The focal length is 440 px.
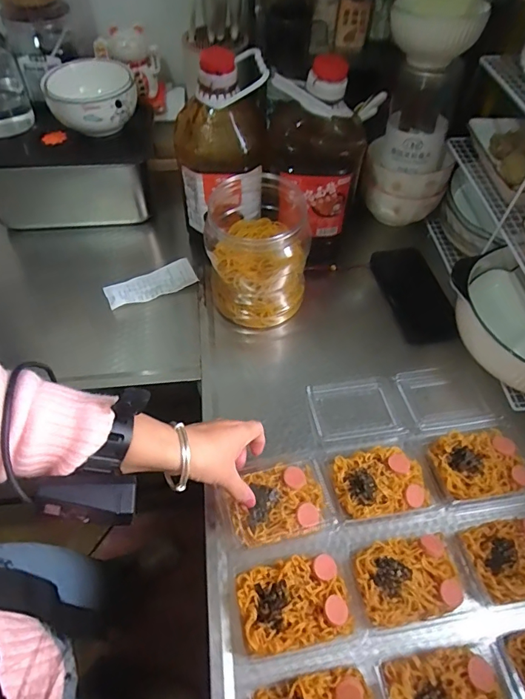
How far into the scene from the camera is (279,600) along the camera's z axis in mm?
407

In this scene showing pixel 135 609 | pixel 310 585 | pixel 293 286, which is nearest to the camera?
pixel 310 585

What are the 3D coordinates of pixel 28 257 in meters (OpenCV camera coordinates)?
(-0.374, -0.148, 0.707)

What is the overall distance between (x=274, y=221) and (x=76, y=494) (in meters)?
0.424

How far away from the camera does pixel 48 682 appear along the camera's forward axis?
1.002 ft

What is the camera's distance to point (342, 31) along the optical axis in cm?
60.4

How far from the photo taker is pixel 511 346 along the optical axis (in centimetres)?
54.4

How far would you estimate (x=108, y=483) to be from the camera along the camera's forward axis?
33.8cm

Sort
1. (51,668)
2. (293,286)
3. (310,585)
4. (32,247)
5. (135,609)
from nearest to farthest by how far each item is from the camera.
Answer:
(51,668) → (310,585) → (293,286) → (32,247) → (135,609)

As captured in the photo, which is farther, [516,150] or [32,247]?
[32,247]

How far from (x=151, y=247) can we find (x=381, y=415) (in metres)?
0.461

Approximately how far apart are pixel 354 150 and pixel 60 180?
0.417 metres

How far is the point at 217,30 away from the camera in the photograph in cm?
69.3

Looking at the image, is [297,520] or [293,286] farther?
[293,286]

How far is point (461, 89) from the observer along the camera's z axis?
67.0cm

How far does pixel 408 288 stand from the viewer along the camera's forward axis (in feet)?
2.606

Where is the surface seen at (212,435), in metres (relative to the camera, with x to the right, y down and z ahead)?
(-0.045, 0.077, 0.394)

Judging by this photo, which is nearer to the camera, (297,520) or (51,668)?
(51,668)

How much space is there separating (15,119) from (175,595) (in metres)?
1.067

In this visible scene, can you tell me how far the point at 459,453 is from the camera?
48.4cm

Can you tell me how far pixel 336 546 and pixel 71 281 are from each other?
1.908 ft

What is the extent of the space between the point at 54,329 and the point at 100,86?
1.359ft

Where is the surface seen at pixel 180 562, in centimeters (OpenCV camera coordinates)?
(-21.0, 54.4, 112.7)
